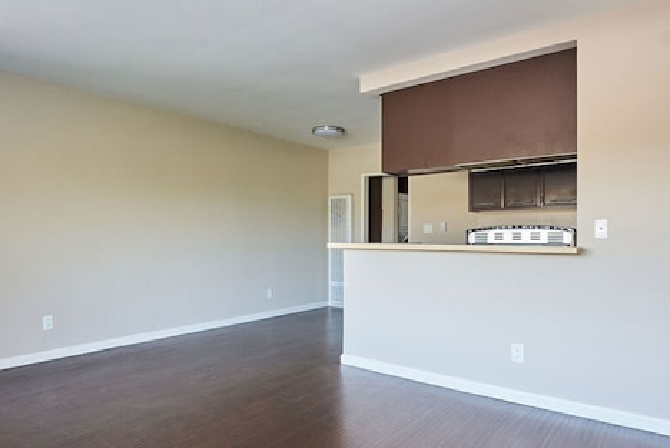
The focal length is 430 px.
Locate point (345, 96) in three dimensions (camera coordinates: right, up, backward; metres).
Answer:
(0.11, 1.23, -4.27)

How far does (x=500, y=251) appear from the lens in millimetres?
2946

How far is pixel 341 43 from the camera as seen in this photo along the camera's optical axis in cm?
313

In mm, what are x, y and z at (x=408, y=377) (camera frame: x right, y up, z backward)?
(594, -1235, -3352)

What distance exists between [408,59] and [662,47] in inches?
63.1

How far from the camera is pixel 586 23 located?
274 cm

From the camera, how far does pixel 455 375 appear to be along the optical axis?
123 inches

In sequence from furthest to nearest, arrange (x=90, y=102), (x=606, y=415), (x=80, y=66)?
(x=90, y=102)
(x=80, y=66)
(x=606, y=415)

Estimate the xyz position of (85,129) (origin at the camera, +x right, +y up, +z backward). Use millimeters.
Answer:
(-2400, 896, -4209)

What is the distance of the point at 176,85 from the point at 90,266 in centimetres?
193

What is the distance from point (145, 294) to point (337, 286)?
3.05 meters

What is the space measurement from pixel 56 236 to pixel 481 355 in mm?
3827

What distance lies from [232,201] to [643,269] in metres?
4.42

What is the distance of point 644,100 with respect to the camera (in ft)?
8.31

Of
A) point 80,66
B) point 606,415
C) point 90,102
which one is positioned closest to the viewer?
point 606,415

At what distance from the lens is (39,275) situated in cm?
382

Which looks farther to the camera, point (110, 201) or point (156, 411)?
point (110, 201)

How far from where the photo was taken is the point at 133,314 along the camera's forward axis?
14.7ft

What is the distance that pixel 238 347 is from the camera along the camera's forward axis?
431 centimetres

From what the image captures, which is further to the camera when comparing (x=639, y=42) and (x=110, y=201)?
(x=110, y=201)

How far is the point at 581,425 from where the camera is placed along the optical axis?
8.14ft

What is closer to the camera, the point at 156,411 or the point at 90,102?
the point at 156,411

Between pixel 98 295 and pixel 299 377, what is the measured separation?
2.28 m
